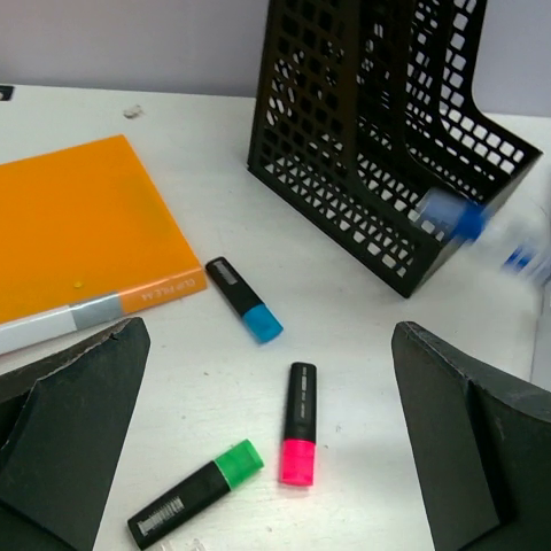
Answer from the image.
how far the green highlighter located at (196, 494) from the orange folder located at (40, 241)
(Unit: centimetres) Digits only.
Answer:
28.2
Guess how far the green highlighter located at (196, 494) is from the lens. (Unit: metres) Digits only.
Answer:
0.331
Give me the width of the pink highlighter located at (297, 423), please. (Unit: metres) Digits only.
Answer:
0.026
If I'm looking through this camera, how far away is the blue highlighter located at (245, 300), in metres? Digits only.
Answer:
0.438
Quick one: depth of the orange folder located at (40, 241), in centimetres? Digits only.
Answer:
43.7
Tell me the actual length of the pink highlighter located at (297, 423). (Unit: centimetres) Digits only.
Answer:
10.5
